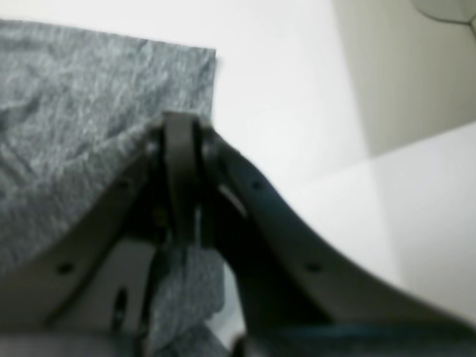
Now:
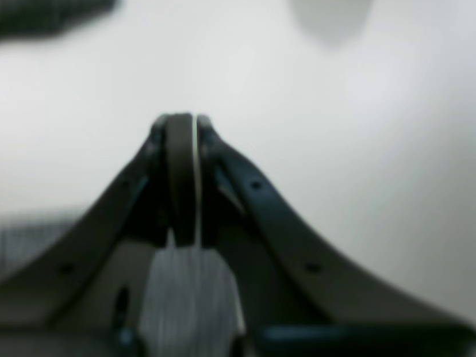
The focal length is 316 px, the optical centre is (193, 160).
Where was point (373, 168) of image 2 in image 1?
out of view
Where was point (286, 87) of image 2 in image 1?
out of view
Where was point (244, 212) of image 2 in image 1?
on the gripper
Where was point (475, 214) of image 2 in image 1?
out of view
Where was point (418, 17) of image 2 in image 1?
out of view
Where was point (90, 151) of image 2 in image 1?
out of view
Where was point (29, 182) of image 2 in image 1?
out of view
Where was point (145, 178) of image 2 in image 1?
on the gripper
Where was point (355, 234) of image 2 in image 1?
out of view
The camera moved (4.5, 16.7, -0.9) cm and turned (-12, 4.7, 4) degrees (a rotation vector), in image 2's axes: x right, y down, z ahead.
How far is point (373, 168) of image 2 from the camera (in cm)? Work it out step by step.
Match in image 1: out of view, so can't triangulate
Depth ≈ 23.4 cm
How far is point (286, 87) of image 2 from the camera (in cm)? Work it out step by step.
Match in image 1: out of view, so can't triangulate
Depth ≈ 23.7 cm
